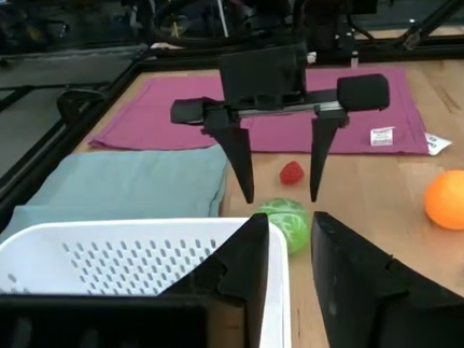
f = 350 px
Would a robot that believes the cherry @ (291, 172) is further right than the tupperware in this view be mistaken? no
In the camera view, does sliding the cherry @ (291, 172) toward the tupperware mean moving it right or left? left
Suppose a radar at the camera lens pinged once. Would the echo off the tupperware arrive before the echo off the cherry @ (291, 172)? yes
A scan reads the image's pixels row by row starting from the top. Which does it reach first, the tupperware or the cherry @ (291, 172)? the cherry
